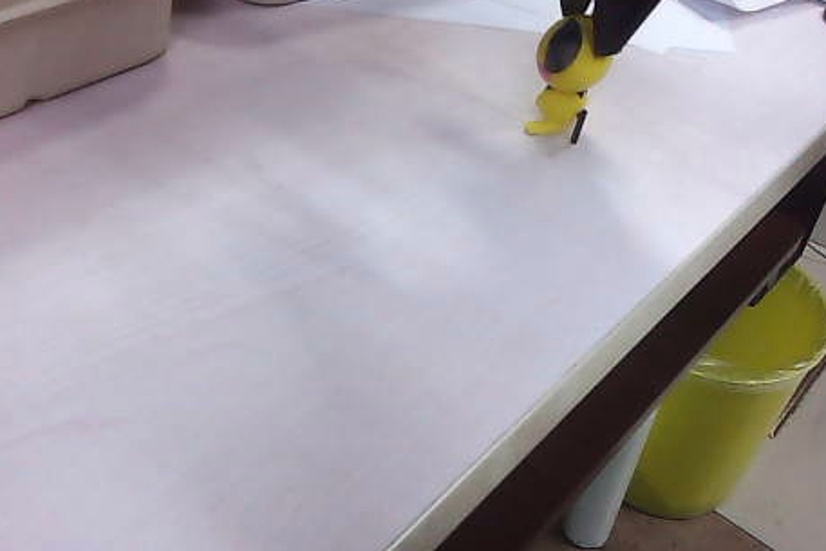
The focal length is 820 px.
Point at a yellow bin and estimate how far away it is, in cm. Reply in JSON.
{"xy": [720, 410], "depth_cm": 91.0}
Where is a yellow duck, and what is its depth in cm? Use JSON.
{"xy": [572, 67], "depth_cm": 31.7}
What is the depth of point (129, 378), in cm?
24.2
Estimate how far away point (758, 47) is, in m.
0.415
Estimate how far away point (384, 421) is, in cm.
23.4
